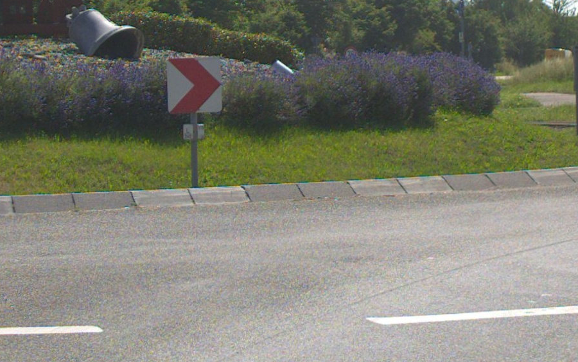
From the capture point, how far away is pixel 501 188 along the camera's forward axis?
19725 millimetres

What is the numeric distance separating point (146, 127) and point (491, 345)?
11949mm

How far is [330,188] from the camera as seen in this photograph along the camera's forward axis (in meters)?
19.0

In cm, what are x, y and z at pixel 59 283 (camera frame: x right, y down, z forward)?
(-138, 61, 1321)

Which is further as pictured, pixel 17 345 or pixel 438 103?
pixel 438 103

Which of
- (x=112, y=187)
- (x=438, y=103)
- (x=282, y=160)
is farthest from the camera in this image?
(x=438, y=103)

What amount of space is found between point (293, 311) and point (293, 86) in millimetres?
11484

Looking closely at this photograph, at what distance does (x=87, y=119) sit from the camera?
22360 millimetres

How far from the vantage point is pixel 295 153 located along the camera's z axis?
870 inches

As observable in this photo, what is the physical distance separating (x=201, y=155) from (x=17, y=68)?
86.8 inches

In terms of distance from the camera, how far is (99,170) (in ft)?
68.0

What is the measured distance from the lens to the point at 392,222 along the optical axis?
54.4 feet

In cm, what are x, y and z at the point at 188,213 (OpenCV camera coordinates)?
(-80, 25, 1751)

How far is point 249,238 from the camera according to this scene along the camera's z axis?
51.5 feet

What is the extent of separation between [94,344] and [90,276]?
2753 millimetres

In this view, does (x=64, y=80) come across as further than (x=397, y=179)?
Yes

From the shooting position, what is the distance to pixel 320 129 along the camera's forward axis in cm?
2336

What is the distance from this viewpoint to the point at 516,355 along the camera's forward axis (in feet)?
34.6

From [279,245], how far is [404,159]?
7.48m

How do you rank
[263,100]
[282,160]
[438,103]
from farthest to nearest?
[438,103], [263,100], [282,160]

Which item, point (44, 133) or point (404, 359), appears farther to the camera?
point (44, 133)

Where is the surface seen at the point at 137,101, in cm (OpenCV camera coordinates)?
(-156, -80, 2262)

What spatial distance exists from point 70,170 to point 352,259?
22.7 feet
